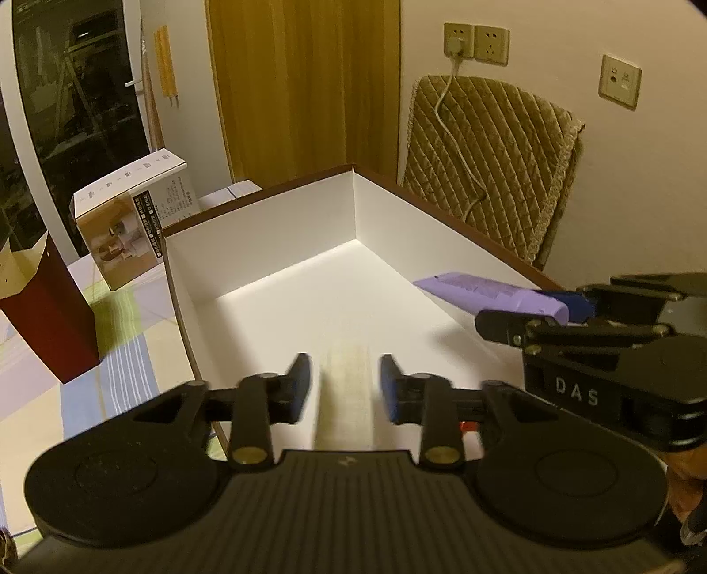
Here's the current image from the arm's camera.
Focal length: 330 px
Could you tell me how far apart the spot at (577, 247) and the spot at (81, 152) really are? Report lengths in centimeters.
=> around 201.0 centimeters
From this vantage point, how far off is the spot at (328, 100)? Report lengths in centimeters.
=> around 67.9 centimeters
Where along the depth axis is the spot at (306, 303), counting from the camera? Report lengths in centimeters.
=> around 38.0 centimeters
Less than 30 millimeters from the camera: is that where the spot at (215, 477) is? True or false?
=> false
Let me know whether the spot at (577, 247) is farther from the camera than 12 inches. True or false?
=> true
